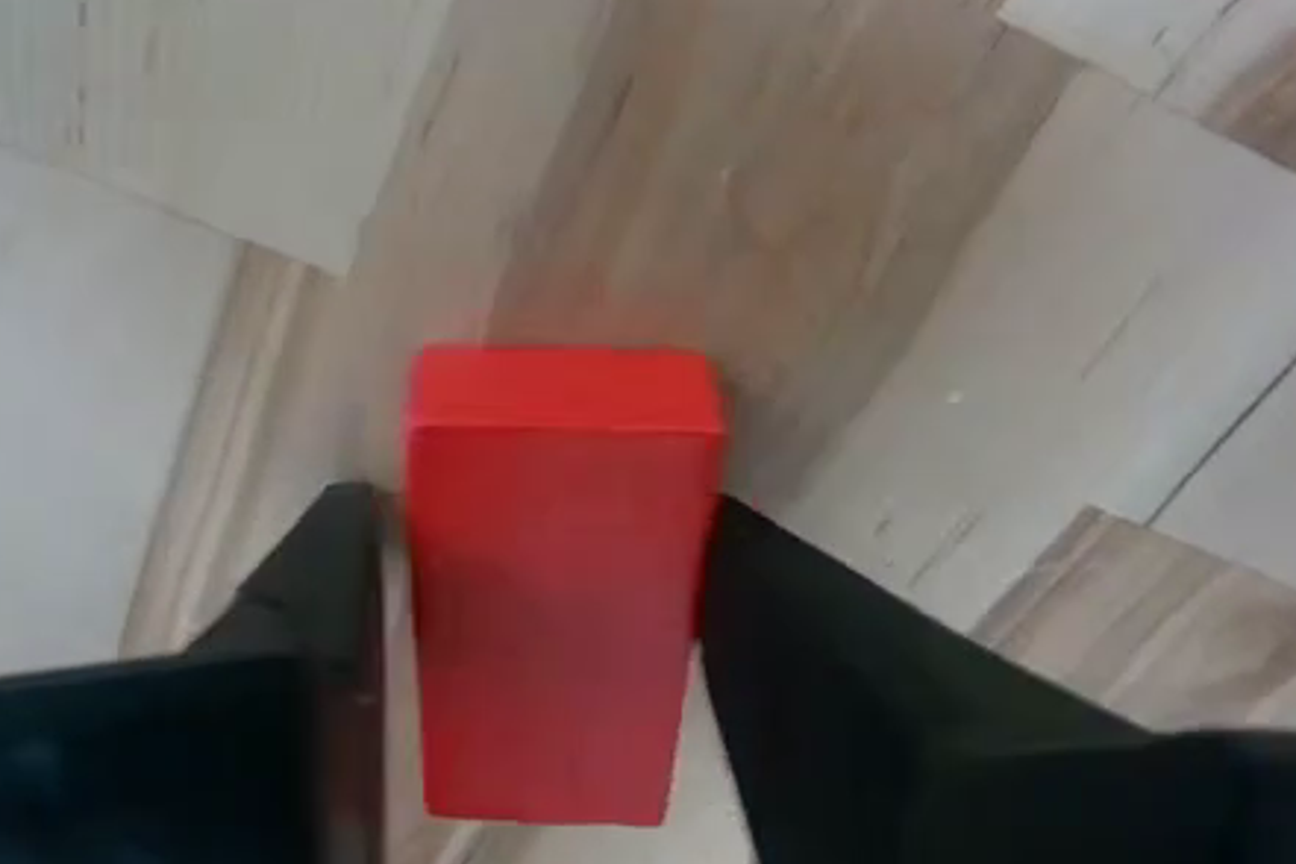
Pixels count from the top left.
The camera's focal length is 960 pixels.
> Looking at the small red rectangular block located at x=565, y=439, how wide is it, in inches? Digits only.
1.1
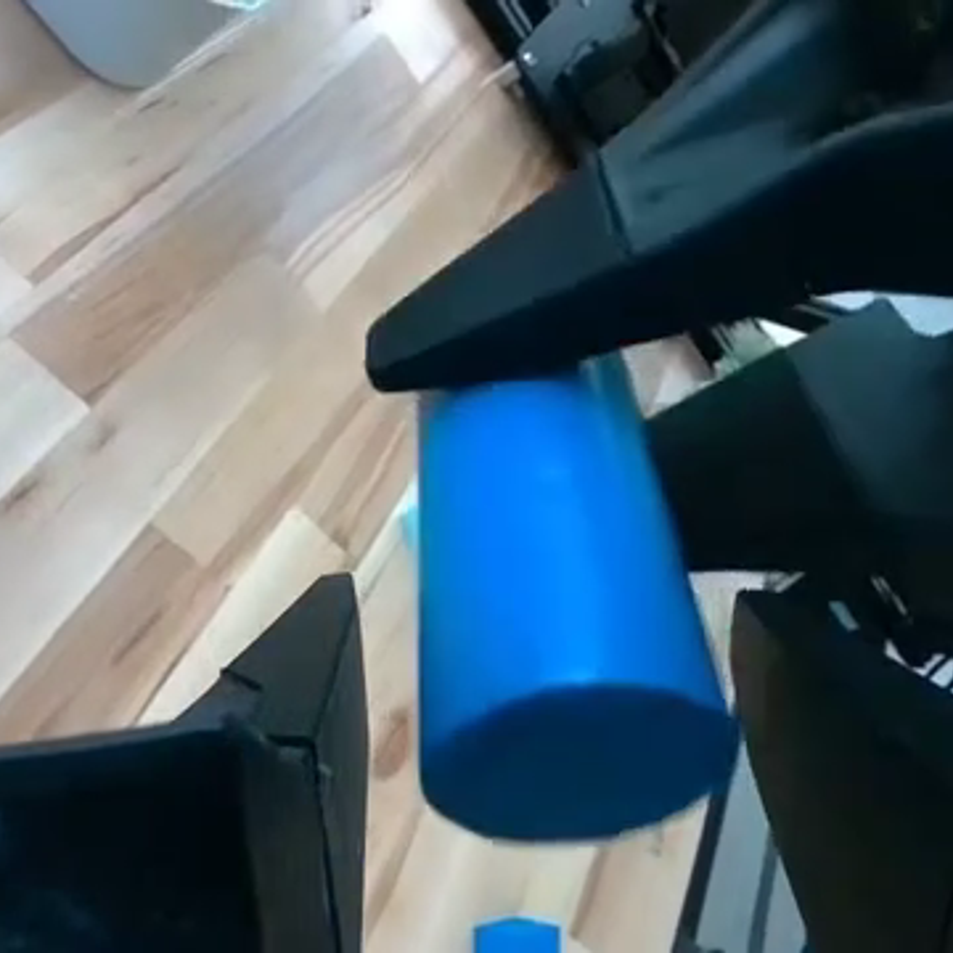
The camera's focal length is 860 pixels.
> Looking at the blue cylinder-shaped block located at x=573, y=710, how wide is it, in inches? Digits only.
1.1
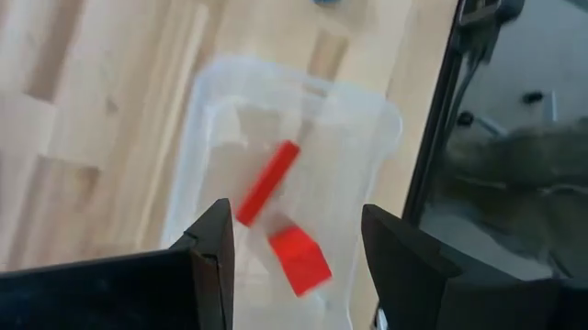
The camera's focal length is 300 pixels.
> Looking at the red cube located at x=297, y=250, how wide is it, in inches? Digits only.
1.2
